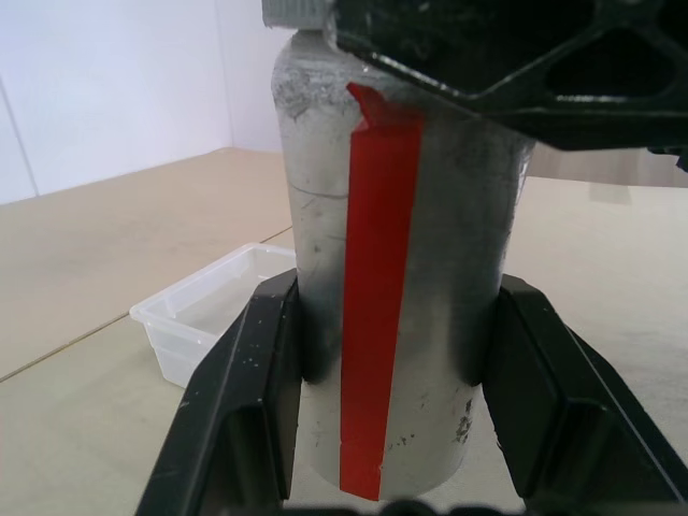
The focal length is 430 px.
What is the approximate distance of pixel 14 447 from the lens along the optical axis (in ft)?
0.643

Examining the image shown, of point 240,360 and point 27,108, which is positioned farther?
point 27,108

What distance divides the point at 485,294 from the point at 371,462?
0.142 ft

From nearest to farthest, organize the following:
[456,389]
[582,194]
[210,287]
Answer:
[456,389], [210,287], [582,194]

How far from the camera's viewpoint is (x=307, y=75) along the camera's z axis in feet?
0.205

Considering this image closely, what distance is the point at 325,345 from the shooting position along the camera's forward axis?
0.080 m

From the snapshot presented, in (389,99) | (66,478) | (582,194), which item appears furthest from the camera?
(582,194)

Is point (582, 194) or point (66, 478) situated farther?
point (582, 194)

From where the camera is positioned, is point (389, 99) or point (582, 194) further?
point (582, 194)

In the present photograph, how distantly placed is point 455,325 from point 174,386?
203 mm

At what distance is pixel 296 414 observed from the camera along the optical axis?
78mm

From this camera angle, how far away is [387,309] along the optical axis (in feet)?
0.233

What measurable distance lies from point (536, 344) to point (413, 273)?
0.075 ft

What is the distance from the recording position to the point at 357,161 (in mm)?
63

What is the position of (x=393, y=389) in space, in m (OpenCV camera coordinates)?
(0.009, 0.025, 0.079)

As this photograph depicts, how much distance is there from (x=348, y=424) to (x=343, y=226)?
0.043 m

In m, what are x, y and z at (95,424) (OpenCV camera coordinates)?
(-0.127, 0.083, 0.209)

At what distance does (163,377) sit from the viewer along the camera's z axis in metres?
0.238

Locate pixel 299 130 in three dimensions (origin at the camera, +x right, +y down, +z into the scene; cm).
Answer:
(-0.7, -2.0, 6.6)

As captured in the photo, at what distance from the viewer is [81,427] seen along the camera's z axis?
20.7cm

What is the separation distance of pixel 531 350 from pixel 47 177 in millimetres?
740

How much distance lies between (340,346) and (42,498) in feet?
0.575

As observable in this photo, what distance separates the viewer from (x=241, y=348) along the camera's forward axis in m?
0.067
